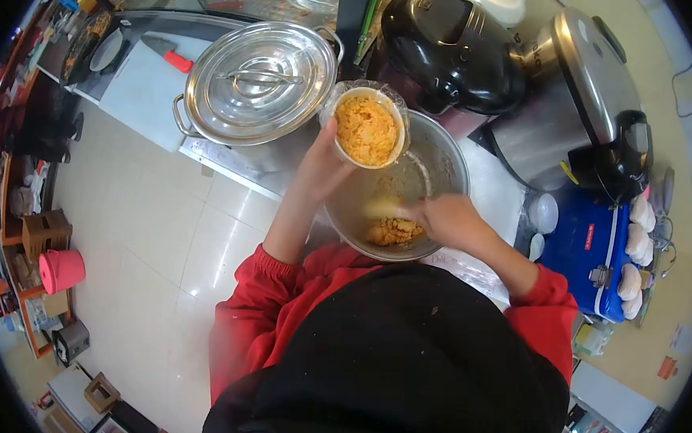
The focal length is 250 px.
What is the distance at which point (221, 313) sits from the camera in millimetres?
299

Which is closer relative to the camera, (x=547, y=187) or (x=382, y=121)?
(x=382, y=121)

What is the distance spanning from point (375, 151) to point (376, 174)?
0.205 m

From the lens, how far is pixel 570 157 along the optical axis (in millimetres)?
284

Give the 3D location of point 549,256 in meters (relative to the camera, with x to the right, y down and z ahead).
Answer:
(0.549, 0.112, 0.491)

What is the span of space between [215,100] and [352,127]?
204 millimetres

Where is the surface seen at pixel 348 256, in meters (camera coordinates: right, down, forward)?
(0.005, 0.068, 0.414)

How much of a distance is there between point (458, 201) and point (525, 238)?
15.48 inches

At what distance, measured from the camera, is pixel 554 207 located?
48.8 cm

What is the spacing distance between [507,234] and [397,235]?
1.003 feet

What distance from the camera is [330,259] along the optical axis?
42.3 cm

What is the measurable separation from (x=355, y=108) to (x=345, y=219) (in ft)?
0.684

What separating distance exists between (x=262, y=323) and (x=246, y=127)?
0.256 m

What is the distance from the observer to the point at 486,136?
1.638 ft

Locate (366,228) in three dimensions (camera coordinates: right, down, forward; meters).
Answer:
(0.036, 0.021, 0.440)

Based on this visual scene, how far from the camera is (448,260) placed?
1.576 feet

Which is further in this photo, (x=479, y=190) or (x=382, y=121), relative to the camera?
(x=479, y=190)

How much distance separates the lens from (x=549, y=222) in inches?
19.05

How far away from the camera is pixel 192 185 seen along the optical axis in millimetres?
1186

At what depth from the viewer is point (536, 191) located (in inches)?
19.54
